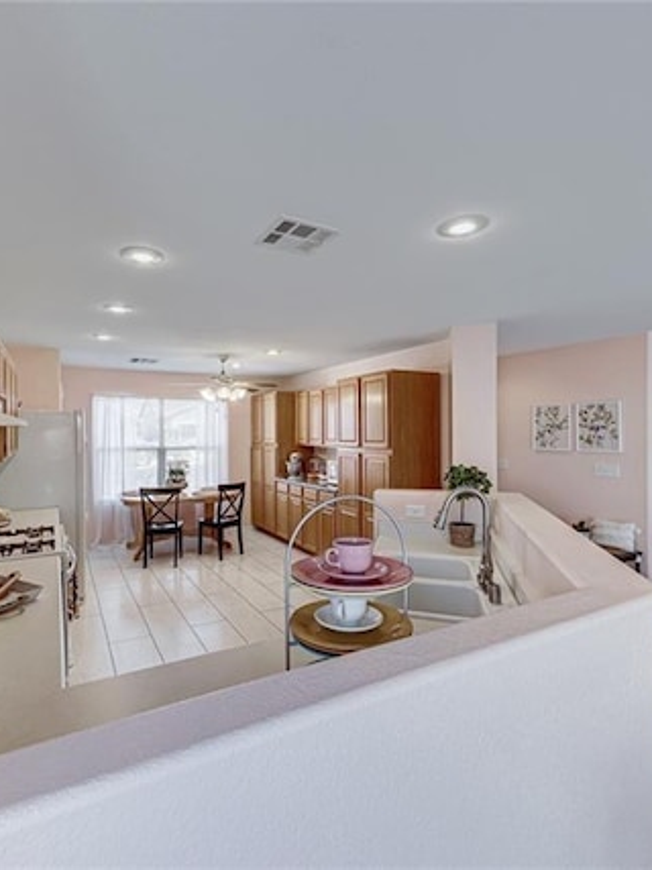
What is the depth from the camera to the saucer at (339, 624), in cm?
136.7
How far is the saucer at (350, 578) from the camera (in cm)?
134.9
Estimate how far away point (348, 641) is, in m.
1.316
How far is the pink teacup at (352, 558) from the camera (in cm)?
135.2
